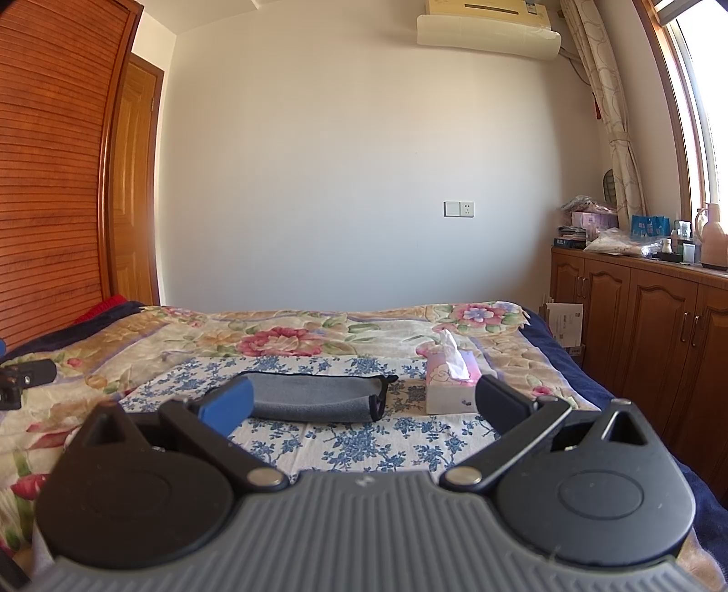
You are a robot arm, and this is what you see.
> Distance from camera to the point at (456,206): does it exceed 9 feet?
no
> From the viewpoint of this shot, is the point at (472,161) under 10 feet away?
yes
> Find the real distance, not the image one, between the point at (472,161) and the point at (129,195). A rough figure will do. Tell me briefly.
Approximately 7 feet.
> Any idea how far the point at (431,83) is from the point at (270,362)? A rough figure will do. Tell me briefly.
Looks like 6 feet.
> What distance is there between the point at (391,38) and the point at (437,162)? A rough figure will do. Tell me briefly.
Roughly 3 feet in a straight line.
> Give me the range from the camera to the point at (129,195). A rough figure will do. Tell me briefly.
It's 5 feet away.
